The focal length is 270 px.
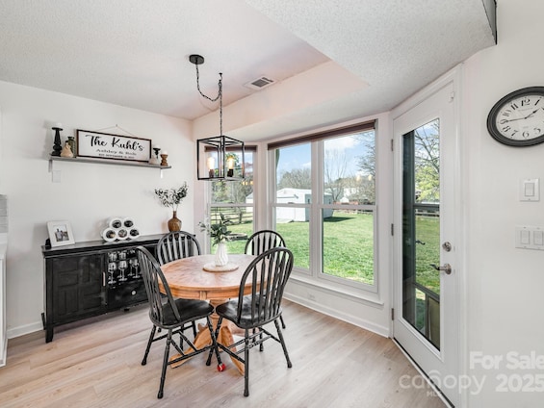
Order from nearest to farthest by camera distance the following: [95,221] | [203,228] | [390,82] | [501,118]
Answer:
[501,118]
[390,82]
[203,228]
[95,221]

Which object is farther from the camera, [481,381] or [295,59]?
[295,59]

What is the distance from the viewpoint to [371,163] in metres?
2.99

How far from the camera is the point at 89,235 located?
309 cm

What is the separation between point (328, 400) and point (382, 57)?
227cm

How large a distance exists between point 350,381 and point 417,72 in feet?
7.45

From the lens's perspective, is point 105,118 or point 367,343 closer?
point 367,343

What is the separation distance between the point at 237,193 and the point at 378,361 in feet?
8.86

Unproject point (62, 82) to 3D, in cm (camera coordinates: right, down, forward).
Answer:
(-213, -123, 263)

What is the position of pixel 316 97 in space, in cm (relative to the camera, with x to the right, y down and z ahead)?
(39, -96, 244)

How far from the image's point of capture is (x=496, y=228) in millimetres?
1552

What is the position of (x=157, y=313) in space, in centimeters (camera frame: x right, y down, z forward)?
(-86, 82, 199)

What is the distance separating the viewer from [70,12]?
165 cm

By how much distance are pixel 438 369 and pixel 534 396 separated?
581 millimetres

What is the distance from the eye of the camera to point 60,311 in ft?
8.37

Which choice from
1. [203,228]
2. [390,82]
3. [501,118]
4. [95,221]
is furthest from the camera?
[95,221]

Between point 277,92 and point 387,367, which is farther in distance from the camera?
point 277,92

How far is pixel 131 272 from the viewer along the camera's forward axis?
9.96 ft

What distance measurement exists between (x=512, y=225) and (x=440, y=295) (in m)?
0.73

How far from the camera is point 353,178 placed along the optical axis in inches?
124

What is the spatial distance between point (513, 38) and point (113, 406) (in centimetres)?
321

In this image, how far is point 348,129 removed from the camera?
3063 mm

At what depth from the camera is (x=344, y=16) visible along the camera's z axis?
131 centimetres
